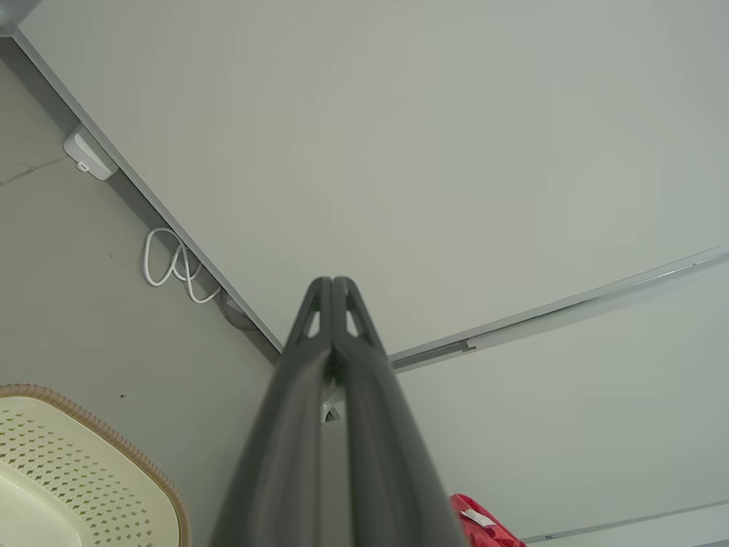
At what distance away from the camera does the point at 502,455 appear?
3.932ft

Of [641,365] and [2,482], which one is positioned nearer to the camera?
[2,482]

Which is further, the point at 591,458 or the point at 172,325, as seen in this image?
the point at 591,458

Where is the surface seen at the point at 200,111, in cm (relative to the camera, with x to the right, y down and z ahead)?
(-28.2, -28.0, 61.2)

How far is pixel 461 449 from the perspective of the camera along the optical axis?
1.185 metres

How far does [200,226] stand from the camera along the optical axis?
73.9 cm

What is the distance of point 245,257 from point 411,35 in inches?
20.37

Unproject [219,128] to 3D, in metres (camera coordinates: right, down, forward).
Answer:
(-0.255, -0.256, 0.629)

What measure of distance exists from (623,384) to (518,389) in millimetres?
269

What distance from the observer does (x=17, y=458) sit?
38.5 centimetres

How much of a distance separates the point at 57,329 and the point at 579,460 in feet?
4.665

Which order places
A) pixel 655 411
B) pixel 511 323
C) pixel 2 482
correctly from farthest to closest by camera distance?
pixel 655 411 > pixel 511 323 > pixel 2 482

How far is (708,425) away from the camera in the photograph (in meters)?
1.102

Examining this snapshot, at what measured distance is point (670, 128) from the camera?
64.0 centimetres

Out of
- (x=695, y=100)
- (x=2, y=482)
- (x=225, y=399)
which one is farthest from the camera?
(x=225, y=399)

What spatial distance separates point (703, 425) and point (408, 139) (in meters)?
1.225

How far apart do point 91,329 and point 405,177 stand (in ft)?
1.934

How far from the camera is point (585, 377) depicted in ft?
3.242

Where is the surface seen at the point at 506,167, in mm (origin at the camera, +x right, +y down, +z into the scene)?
(256, -192, 677)

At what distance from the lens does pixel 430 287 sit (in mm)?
830

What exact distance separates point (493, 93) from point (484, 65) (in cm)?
4.7

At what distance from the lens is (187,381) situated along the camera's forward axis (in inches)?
27.92

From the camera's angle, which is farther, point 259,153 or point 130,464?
point 259,153
